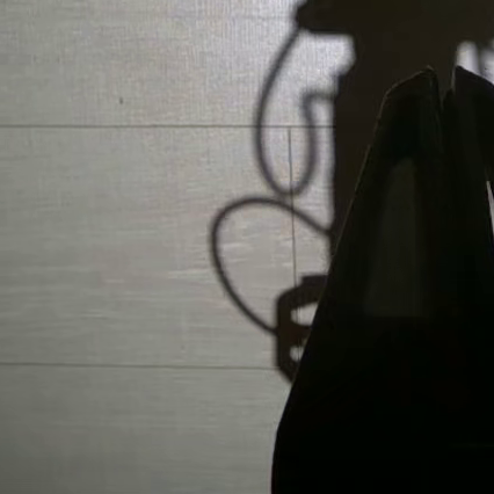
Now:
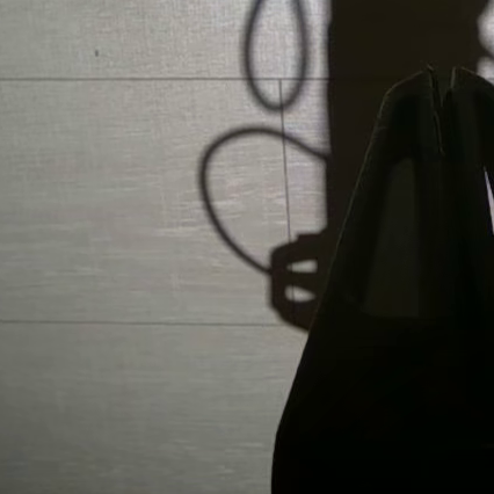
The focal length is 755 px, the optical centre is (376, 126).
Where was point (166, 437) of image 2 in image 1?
[169, 486]
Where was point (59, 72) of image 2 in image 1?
[85, 119]
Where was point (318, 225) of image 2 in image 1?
[323, 267]
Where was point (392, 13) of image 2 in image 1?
[392, 65]
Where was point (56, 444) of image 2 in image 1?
[59, 493]
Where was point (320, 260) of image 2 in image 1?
[324, 301]
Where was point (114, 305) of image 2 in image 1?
[124, 347]
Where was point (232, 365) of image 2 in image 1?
[237, 409]
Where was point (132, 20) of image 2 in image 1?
[155, 71]
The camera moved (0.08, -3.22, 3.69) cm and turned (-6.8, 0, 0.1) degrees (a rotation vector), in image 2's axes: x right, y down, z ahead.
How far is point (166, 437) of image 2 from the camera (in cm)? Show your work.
In image 1: (169, 486)
Lens distortion: small
Without the rotation = (169, 486) rotated by (6.8, 0, -0.1) degrees = (179, 382)
Shift in y = 382 - 437 = -55 px
Pixels from centre = 382 - 126 = 256 px
Depth = (focal length * move down - pixels from centre * move ahead) / shift = (755 * (-3.22) - 256 * 3.69) / (-55) = (-2431.1 - 944.64) / (-55) = -3375.74 / (-55) = 61.4 cm
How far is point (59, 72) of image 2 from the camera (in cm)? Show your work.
In image 1: (85, 119)
Lens distortion: small
Without the rotation = (85, 119) rotated by (6.8, 0, -0.1) degrees = (83, 29)
Shift in y = 29 - 72 = -43 px
Pixels from centre = 29 - 126 = -97 px
Depth = (focal length * move down - pixels from centre * move ahead) / shift = (755 * (-3.22) - (-97) * 3.69) / (-43) = (-2431.1 - (-357.93)) / (-43) = -2073.17 / (-43) = 48.2 cm
